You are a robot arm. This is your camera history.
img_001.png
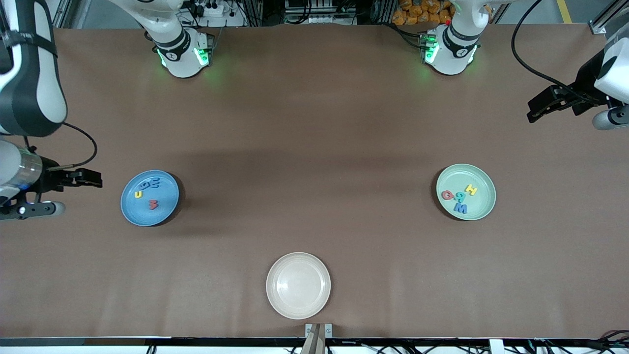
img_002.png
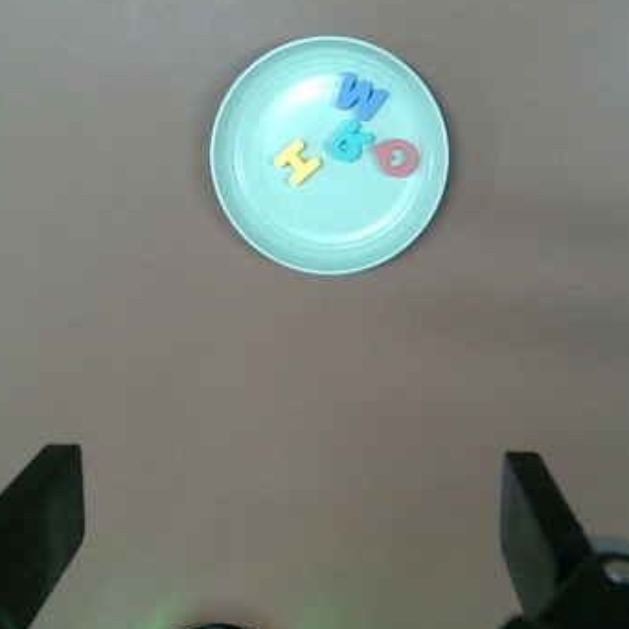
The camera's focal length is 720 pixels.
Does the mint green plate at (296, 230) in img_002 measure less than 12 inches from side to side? Yes.
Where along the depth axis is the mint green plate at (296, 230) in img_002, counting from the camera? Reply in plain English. From the look of it, the mint green plate at (296, 230) in img_002 is 24.7 inches from the camera.
